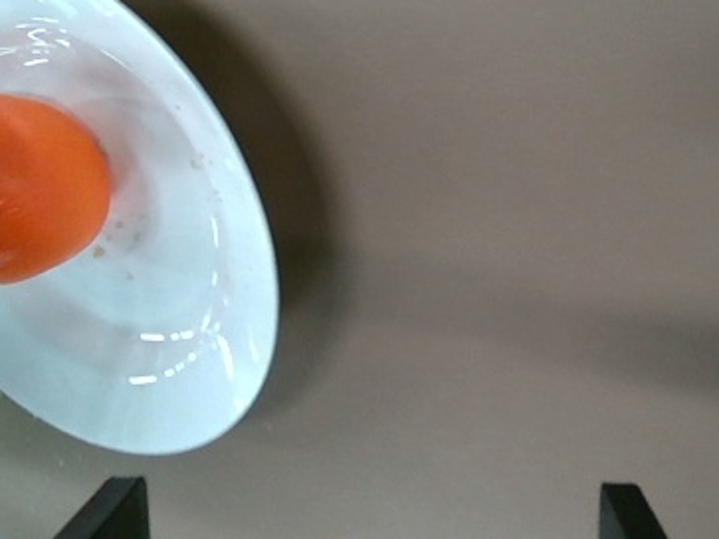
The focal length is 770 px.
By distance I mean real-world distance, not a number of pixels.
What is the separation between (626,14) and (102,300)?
0.262m

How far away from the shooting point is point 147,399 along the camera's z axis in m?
0.353

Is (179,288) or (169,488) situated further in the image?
(169,488)

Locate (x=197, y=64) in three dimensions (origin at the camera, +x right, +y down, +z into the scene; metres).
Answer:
(-0.061, -0.078, 0.292)

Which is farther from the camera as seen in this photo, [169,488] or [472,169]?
[169,488]

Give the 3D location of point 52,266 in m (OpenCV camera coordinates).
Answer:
(-0.122, -0.002, 0.318)

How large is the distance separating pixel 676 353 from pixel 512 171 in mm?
83

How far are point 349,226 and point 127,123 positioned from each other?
0.098 metres

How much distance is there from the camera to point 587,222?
24.7 centimetres

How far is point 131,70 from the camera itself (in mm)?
285

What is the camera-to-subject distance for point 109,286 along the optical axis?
0.357m

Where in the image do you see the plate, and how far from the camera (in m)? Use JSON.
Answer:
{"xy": [189, 335], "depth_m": 0.337}

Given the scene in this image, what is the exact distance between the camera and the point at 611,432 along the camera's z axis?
278mm

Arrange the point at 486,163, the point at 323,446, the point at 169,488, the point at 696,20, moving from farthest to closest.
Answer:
the point at 169,488
the point at 323,446
the point at 486,163
the point at 696,20

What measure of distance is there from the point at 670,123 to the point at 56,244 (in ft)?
0.760

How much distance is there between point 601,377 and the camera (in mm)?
270

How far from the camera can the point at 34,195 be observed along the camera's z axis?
0.972 feet

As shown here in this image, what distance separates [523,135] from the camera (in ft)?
0.799

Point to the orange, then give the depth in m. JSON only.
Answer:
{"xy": [0, 187], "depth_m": 0.290}
